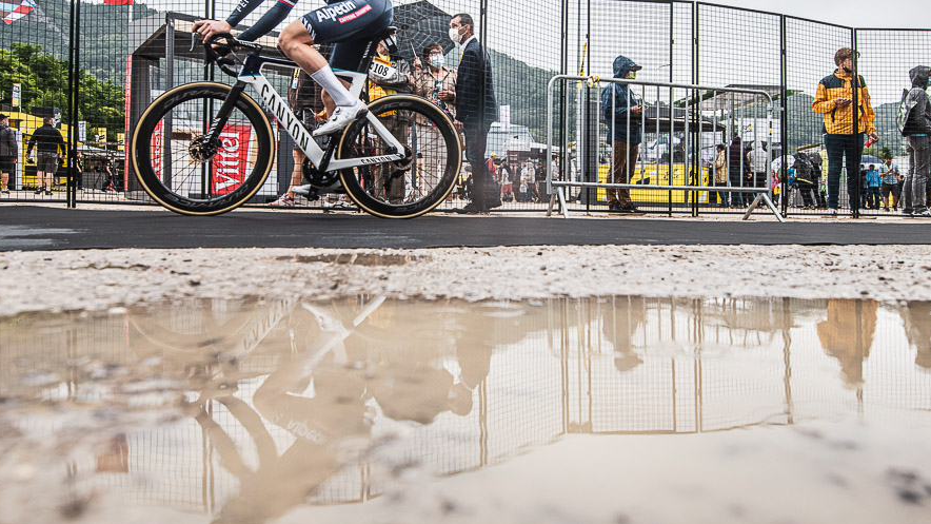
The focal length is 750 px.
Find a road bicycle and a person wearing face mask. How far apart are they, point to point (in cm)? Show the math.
Road bicycle: pixel (242, 141), depth ≈ 409.2 cm
Person wearing face mask: pixel (321, 25), depth ≈ 400.5 cm
Gap across the image ≈ 76.2 cm
Depth gap = 409.2 - 400.5 = 8.7 cm
Total distance = √(gap across the image² + depth gap²) = √(76.2² + 8.7²) = 76.7 cm
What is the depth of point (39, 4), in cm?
612.7
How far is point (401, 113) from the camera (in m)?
4.248
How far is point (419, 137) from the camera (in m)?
4.259
